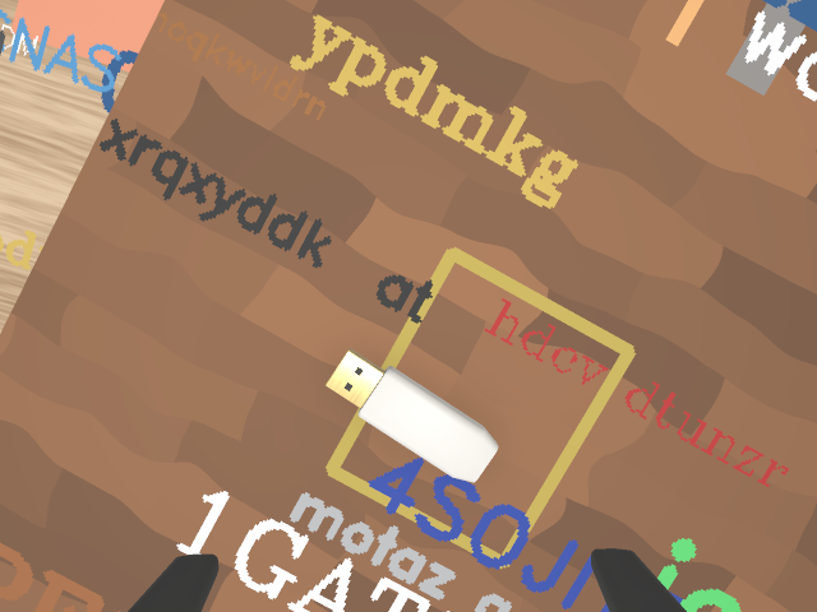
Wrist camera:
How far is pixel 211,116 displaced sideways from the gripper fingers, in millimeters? Around 55 mm to the left.
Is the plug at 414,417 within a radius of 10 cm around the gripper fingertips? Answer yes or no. yes
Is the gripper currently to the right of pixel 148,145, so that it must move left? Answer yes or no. yes
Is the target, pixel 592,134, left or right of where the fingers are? right
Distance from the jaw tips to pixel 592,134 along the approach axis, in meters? Still 0.093 m.
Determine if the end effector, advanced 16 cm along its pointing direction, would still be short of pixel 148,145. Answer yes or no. no
